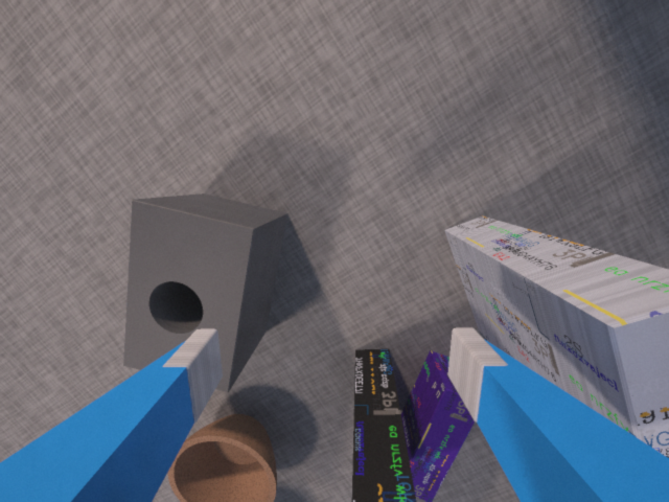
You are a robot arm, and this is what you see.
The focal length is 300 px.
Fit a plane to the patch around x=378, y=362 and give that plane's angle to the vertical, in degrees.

0°

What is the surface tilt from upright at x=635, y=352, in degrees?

90°

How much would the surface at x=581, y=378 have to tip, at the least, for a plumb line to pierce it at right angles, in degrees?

90°

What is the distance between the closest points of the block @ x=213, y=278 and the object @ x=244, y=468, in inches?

2.6 inches

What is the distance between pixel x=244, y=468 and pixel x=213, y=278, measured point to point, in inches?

8.3 inches

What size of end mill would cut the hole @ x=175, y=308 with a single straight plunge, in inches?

1.2 inches

